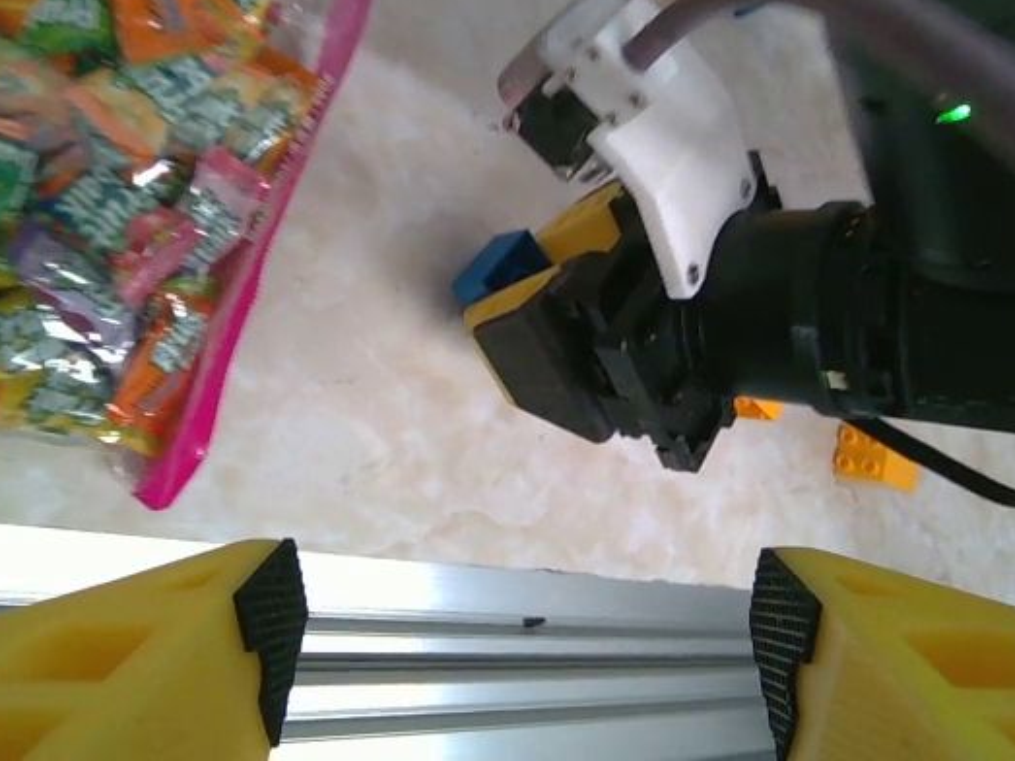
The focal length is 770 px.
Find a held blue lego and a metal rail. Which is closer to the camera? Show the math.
Held blue lego: pixel (493, 270), depth: about 28.4 cm
Metal rail: pixel (497, 579), depth: about 31.3 cm
Compare the depths: 28.4 < 31.3
Closer: held blue lego
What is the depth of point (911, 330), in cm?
18.0
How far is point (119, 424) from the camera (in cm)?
20.6
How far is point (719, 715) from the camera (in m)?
0.394
